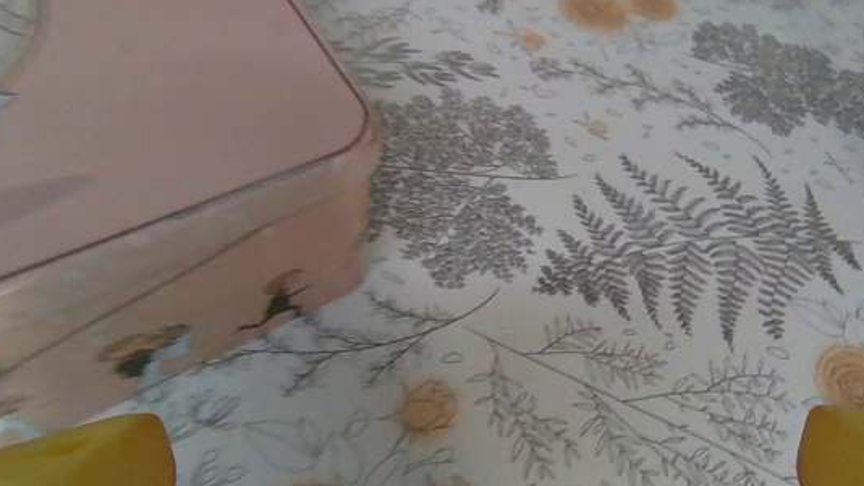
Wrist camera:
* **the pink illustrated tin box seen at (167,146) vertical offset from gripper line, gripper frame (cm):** up: 1.7
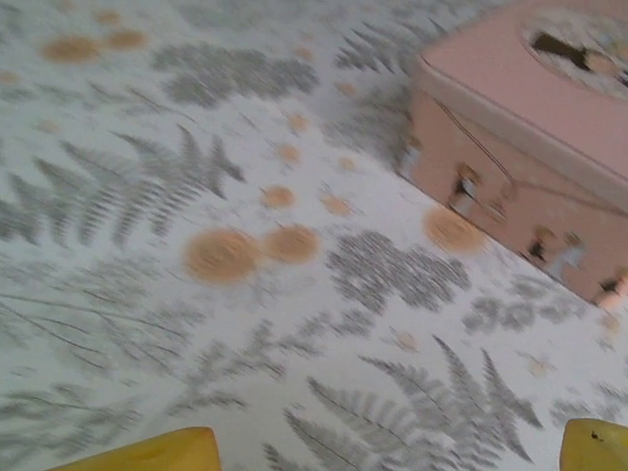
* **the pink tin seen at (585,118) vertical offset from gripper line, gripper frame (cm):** up: 3.4
